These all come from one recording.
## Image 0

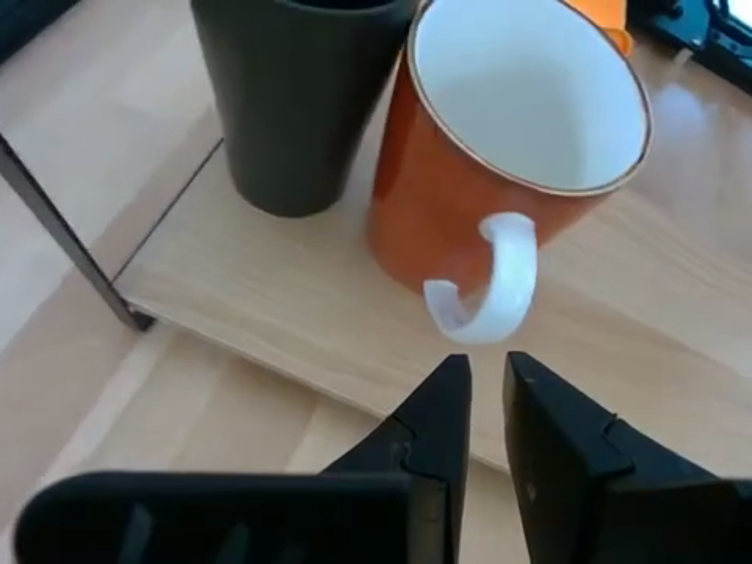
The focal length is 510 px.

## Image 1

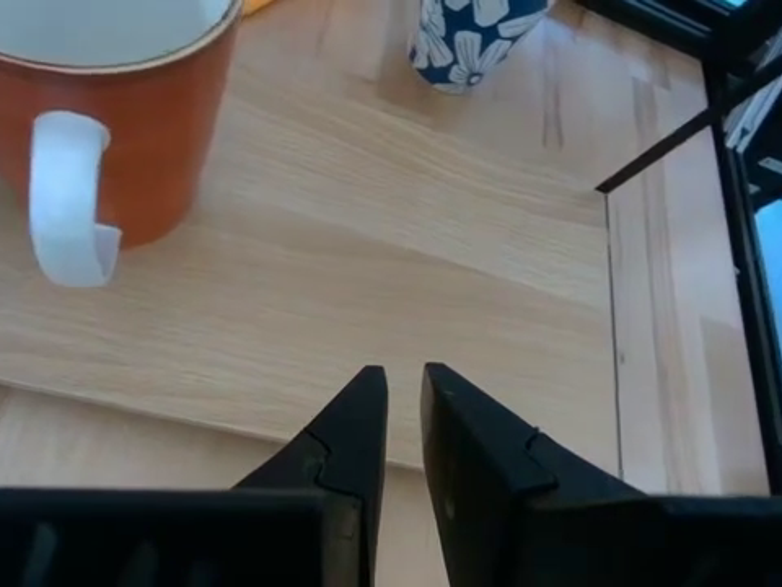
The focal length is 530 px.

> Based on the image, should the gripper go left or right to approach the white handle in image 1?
Left.
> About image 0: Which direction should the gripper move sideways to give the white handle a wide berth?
Left.
